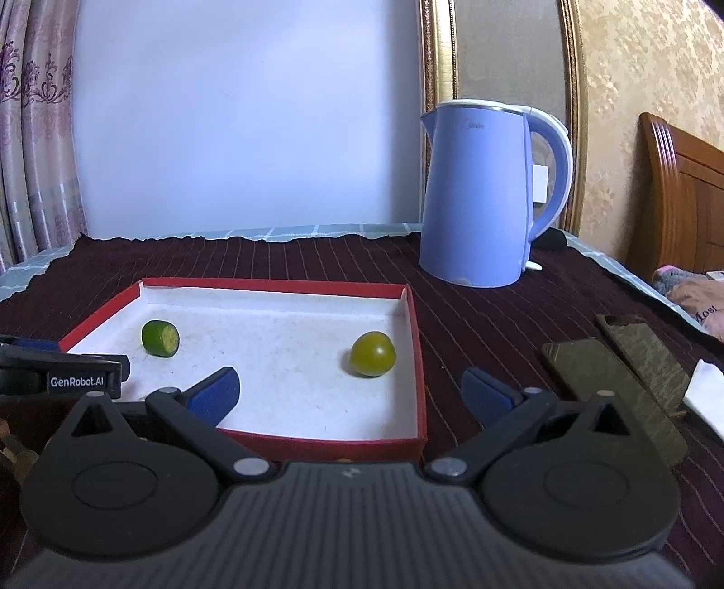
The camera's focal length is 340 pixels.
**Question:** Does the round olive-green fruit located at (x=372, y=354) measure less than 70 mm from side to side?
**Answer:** Yes

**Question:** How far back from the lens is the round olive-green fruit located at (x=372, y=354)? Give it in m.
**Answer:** About 0.244 m

